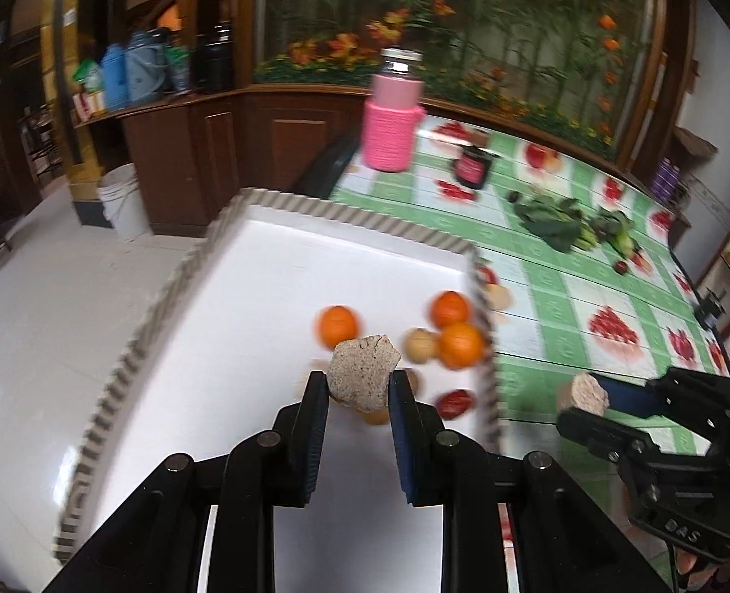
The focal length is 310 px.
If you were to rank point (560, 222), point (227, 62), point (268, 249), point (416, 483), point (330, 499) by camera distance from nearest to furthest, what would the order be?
point (416, 483) → point (330, 499) → point (268, 249) → point (560, 222) → point (227, 62)

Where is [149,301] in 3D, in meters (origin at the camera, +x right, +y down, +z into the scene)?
(-0.944, 0.021, 1.117)

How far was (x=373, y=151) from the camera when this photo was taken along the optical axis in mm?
414

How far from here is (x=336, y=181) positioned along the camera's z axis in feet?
1.269

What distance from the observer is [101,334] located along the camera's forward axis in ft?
3.149

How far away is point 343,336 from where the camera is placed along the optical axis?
196mm

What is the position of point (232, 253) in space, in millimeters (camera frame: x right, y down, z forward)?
(-115, -38, 249)

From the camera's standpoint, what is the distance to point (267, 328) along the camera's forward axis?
20.9 centimetres

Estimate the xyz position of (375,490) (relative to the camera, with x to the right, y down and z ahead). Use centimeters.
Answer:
(0.7, 11.0, 15.0)

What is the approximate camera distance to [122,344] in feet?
3.139

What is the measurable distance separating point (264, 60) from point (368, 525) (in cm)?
148.6

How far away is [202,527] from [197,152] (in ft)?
4.657

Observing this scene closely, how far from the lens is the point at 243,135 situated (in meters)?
1.166

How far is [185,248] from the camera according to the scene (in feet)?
4.453

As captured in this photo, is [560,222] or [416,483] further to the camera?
[560,222]

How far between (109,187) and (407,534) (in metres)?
1.852

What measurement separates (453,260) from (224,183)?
1.348 metres

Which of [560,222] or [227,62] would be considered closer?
[560,222]

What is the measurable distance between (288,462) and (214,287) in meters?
0.186

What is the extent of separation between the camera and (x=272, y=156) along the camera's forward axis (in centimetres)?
125.1

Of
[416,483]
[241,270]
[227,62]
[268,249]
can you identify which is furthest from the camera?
[227,62]

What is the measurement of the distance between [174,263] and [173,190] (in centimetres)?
35.8
